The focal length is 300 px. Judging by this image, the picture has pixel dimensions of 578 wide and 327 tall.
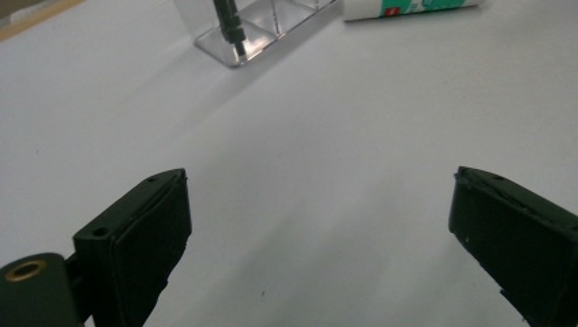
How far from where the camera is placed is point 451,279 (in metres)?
0.12

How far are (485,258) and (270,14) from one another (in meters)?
0.23

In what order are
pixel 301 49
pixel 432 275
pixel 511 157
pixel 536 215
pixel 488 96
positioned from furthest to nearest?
1. pixel 301 49
2. pixel 488 96
3. pixel 511 157
4. pixel 432 275
5. pixel 536 215

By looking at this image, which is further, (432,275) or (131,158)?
(131,158)

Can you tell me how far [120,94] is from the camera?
0.692 feet

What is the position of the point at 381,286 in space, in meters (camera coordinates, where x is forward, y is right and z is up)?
(0.120, 0.037, -0.050)

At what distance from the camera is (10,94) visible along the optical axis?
0.23 m

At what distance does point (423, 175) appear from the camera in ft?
0.47

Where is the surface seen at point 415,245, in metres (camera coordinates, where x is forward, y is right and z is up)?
(0.127, 0.054, -0.035)

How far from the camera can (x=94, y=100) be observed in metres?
0.21

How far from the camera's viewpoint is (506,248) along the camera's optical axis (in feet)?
0.24

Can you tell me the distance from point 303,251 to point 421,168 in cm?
7.1

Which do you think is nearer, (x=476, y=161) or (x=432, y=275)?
(x=432, y=275)

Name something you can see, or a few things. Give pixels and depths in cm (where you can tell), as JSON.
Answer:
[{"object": "black pen", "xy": [229, 23], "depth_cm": 19.0}, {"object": "clear plastic holder", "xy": [255, 32]}]

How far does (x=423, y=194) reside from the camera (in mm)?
139

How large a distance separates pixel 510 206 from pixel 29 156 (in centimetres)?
25.2

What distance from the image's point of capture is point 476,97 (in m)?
0.17

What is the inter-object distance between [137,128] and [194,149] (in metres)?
0.05
